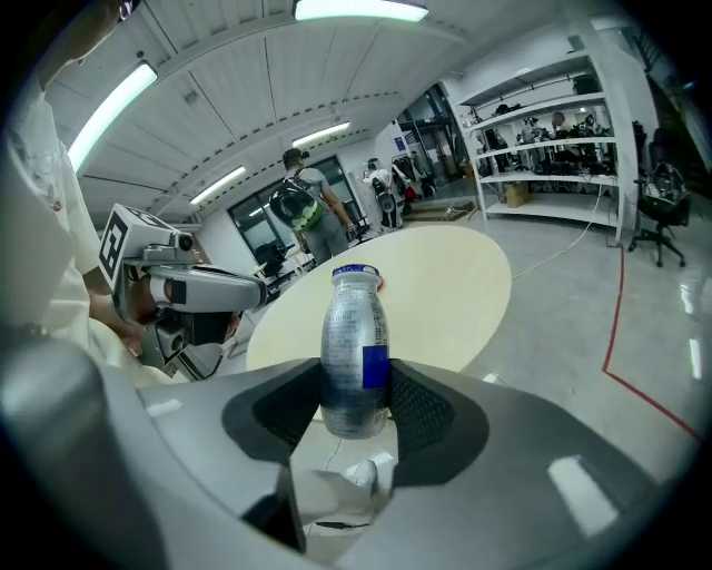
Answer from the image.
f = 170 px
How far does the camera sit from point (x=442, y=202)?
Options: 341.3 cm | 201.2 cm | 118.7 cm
341.3 cm
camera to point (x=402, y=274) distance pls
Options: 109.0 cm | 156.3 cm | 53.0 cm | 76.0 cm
53.0 cm
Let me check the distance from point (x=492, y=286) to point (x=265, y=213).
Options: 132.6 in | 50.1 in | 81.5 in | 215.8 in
215.8 in
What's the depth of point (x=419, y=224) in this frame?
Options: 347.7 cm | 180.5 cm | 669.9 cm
347.7 cm
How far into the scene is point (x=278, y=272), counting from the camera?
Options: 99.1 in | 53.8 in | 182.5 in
182.5 in
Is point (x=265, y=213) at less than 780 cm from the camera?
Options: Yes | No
Yes
